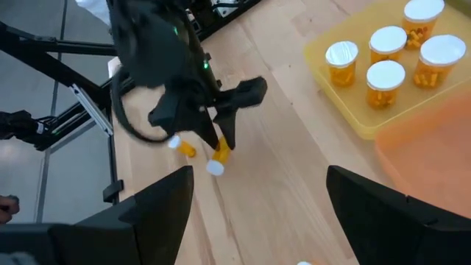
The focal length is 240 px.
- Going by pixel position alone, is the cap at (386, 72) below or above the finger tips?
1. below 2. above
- 2
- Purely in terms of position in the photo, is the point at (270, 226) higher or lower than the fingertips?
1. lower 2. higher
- 1
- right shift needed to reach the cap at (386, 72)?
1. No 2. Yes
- 2
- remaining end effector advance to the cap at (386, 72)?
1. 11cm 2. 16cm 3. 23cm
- 3
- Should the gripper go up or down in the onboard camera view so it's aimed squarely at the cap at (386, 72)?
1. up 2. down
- 1
